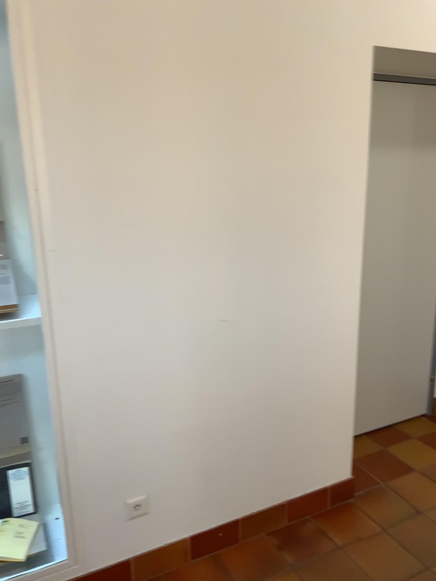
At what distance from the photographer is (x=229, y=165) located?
5.95 ft

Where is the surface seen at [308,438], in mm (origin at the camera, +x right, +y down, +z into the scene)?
(434, 728, 2279)

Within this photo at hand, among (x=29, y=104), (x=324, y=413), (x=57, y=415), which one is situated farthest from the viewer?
(x=324, y=413)

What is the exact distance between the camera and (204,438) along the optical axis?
2.01 metres

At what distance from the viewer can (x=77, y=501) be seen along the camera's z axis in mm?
1791

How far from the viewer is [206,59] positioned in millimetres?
1688

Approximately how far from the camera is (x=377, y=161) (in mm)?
2715

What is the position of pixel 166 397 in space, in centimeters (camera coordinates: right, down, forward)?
(-20, 44, 188)

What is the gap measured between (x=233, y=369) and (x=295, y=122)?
103cm

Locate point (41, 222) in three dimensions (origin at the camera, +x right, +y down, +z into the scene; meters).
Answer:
(-0.56, -0.20, 1.53)

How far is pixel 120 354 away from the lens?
1757 millimetres

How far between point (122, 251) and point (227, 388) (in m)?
0.73

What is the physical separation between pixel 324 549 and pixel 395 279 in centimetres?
155

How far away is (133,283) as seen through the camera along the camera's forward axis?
1.73 meters

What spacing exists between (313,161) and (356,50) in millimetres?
493

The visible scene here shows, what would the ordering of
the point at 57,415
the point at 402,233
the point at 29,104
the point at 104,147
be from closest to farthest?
the point at 29,104
the point at 104,147
the point at 57,415
the point at 402,233

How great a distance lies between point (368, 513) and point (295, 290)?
1.17 meters

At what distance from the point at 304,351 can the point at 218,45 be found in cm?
129

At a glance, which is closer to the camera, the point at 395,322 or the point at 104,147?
the point at 104,147

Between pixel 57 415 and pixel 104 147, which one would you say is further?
pixel 57 415

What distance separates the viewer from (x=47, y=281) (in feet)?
5.21

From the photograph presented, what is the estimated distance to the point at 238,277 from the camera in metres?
1.93

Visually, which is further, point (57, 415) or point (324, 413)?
point (324, 413)
